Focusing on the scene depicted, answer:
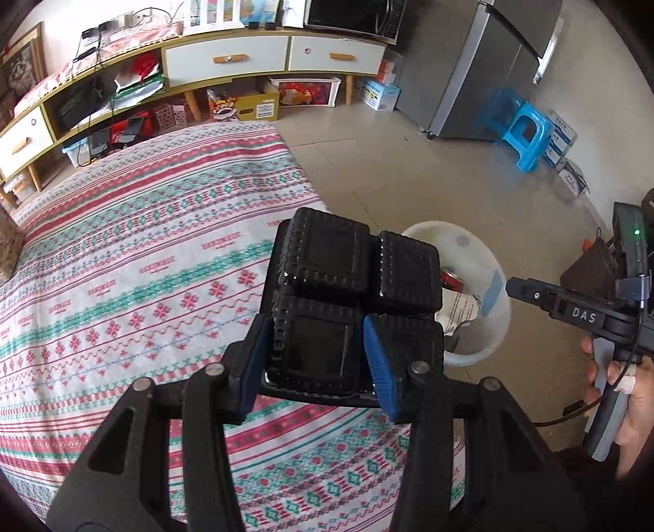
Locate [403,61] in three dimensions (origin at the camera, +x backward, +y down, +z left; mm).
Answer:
(-970, -1037, -462)

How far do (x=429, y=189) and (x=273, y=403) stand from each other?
909mm

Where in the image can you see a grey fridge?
[502, 69]

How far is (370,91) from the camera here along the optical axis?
1.14 metres

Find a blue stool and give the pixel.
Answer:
(525, 135)

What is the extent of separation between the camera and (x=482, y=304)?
31.0 cm

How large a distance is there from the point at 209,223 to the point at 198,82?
851 mm

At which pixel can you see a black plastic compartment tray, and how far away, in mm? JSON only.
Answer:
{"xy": [355, 286], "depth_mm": 122}

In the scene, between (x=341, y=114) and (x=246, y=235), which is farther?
(x=341, y=114)

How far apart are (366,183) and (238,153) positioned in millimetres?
579

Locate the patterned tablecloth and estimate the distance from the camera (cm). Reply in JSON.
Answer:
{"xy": [122, 266], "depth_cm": 20.0}

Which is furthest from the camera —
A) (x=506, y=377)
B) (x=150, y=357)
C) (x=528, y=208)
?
(x=528, y=208)

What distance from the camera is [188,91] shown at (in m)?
0.74

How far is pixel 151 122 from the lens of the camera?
2.557 ft

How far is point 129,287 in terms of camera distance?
190 mm

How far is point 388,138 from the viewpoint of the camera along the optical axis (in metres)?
1.01

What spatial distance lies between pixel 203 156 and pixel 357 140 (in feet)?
2.65

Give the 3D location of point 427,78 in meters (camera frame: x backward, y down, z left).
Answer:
(-0.916, -0.880, -0.549)

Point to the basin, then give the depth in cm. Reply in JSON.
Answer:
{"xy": [469, 245], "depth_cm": 31.2}

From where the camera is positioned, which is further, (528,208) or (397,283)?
(528,208)

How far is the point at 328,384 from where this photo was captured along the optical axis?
0.10m

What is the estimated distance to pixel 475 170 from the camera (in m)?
1.03
